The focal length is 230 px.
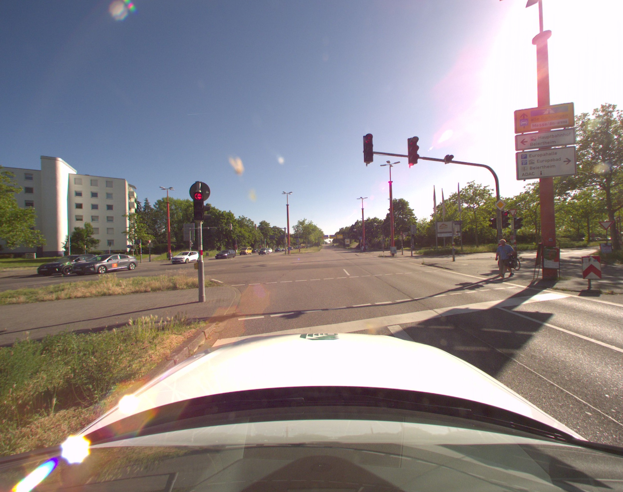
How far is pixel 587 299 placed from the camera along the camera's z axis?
623 centimetres

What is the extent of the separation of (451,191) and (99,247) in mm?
75207

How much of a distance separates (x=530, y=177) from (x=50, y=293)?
1882 cm

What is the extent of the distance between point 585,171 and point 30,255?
82091 millimetres

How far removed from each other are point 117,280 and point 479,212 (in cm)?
4240

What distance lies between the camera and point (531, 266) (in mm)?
14585

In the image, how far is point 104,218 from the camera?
5499 cm

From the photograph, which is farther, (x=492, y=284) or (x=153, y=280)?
(x=153, y=280)

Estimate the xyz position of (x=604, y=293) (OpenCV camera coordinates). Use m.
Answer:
(8.60, 1.43, 6.94)

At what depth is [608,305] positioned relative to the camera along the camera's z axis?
5.60 m

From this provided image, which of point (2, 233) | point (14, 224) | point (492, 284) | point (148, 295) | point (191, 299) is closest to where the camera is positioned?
point (191, 299)

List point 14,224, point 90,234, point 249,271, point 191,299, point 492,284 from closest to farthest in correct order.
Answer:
point 191,299
point 492,284
point 249,271
point 14,224
point 90,234

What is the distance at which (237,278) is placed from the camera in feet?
39.0

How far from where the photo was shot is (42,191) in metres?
49.9

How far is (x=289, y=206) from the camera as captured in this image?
4847 centimetres

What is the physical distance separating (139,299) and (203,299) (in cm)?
234

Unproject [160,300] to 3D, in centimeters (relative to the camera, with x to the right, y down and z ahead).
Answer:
(-480, 170, 719)

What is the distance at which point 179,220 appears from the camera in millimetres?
75085

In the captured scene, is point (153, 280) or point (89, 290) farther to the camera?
point (153, 280)

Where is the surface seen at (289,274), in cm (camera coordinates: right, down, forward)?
(-147, 165, 1287)

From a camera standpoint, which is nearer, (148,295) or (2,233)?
(148,295)

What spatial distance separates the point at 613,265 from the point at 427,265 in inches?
430

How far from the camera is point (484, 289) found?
790 centimetres
